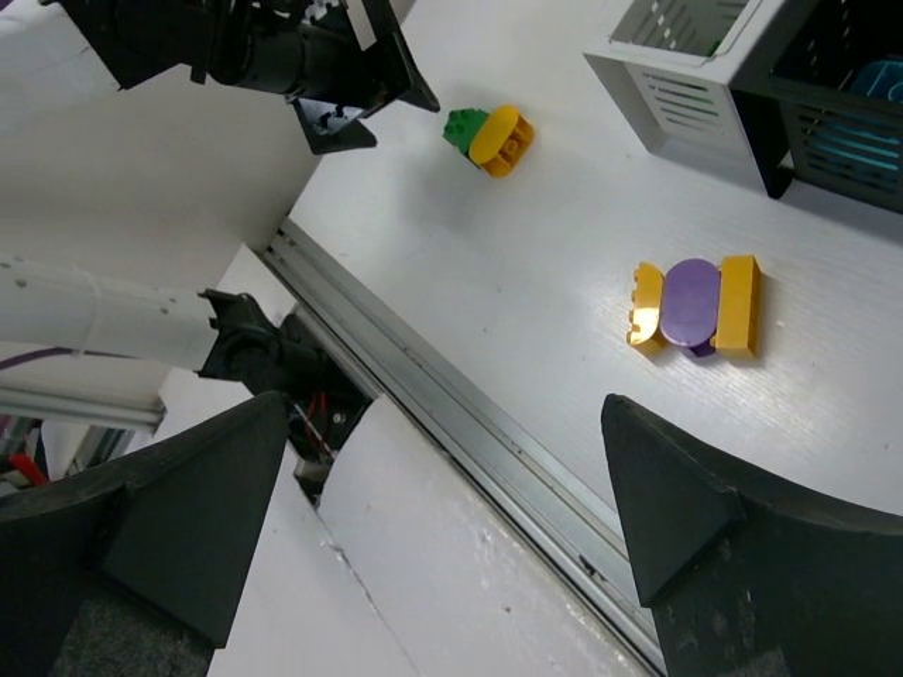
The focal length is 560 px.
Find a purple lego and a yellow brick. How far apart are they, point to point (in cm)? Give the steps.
Purple lego: at (692, 295), depth: about 37.4 cm
Yellow brick: at (741, 275), depth: about 35.8 cm
Offset across the image: about 2.9 cm
Depth offset = 37.4 - 35.8 = 1.6 cm
Total distance = sqrt(offset across the image^2 + depth offset^2) = sqrt(2.9^2 + 1.6^2) = 3.3 cm
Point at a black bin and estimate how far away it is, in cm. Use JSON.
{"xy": [844, 74], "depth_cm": 32.7}
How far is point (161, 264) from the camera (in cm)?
75.1
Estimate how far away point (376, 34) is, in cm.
45.1
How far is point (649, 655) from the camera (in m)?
0.362
